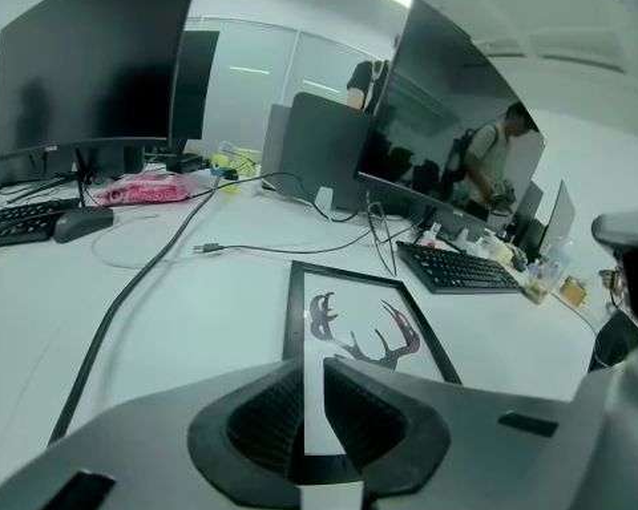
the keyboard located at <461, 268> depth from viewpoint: 35 centimetres
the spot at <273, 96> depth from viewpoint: 215 centimetres
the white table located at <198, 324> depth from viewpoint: 14 centimetres
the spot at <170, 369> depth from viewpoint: 10 centimetres
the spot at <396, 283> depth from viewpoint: 25 centimetres
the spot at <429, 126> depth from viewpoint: 31 centimetres
